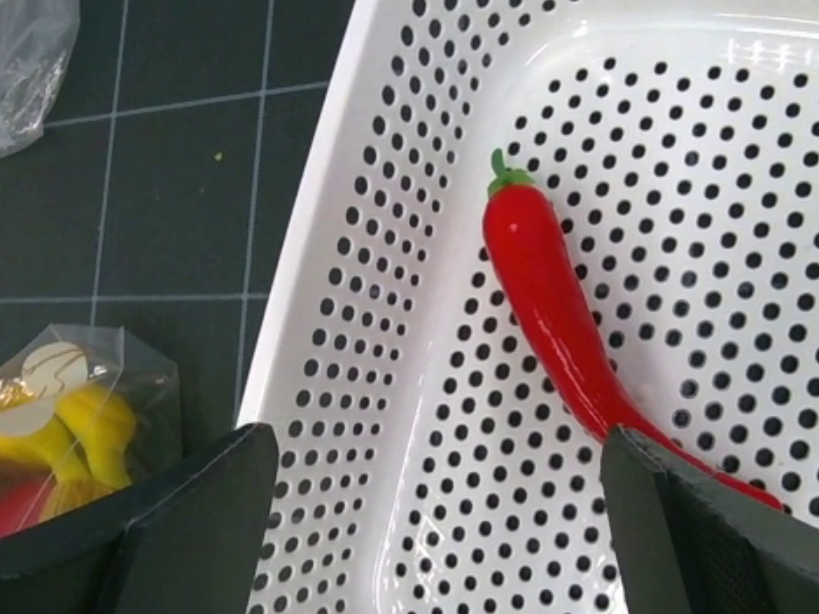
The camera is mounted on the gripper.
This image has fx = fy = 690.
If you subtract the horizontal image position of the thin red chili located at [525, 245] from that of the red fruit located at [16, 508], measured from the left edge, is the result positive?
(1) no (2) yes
1

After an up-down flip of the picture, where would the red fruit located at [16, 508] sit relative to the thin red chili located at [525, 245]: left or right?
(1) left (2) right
1

